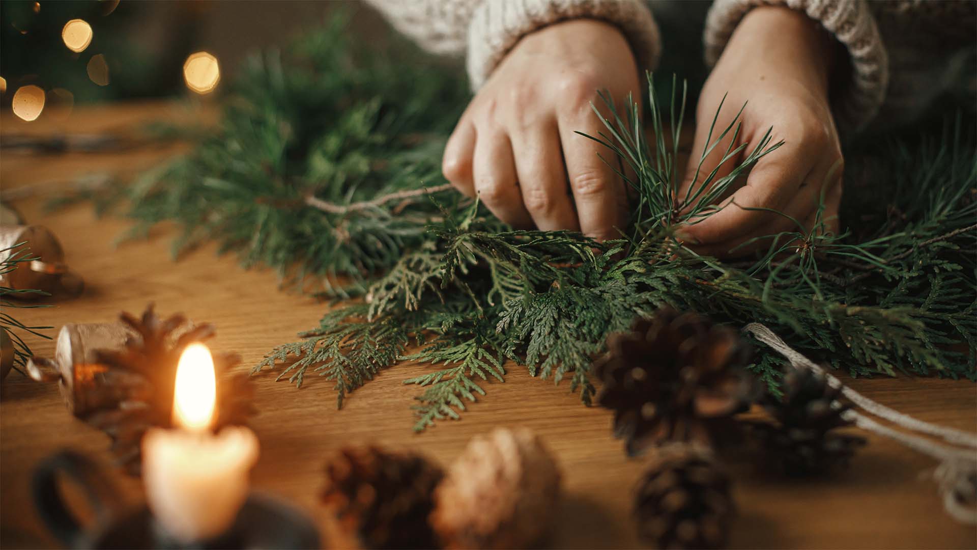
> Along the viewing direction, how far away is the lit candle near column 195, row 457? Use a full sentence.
The camera is separated from the lit candle near column 195, row 457 by 23.8 centimeters.
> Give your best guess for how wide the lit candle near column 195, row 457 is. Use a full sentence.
The real width of the lit candle near column 195, row 457 is roughly 3.3 centimeters.
